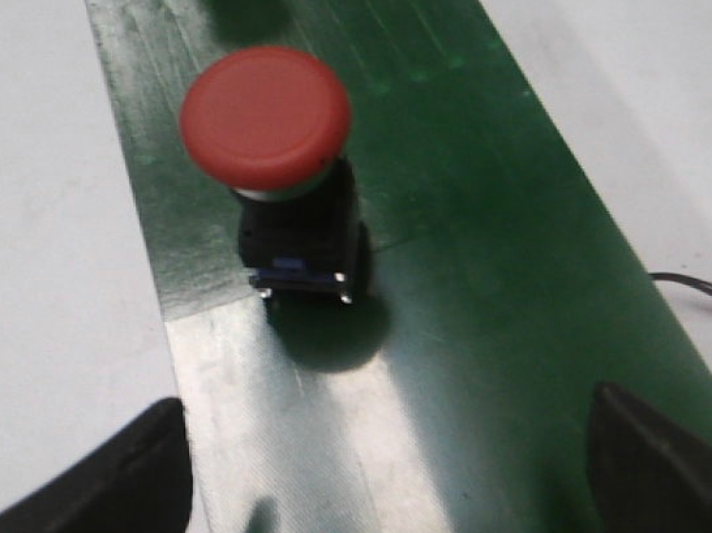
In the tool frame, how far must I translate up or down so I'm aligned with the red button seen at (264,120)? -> Up: 5.2 cm.
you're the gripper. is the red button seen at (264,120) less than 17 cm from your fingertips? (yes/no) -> Yes.
